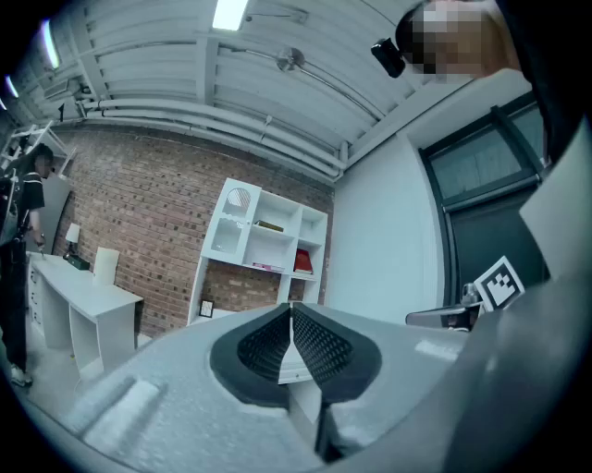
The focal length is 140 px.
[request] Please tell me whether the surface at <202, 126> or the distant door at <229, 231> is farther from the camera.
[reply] surface at <202, 126>
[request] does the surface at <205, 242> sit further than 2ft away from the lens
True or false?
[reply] true
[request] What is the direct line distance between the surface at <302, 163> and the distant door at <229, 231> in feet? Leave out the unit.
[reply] 3.9
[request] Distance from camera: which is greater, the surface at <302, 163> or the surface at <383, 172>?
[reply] surface at <302, 163>
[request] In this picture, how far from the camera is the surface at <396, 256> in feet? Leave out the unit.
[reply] 3.2
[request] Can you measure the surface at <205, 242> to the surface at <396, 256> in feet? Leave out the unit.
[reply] 4.8
